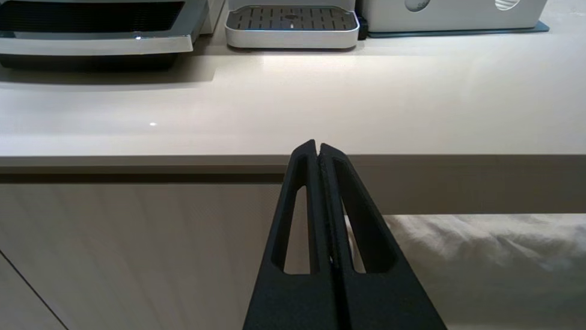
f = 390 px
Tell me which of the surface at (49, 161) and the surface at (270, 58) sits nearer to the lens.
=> the surface at (49, 161)
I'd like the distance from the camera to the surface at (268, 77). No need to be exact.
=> 50 centimeters
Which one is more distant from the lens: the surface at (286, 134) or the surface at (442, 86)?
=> the surface at (442, 86)
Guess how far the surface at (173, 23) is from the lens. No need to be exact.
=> 47 centimeters
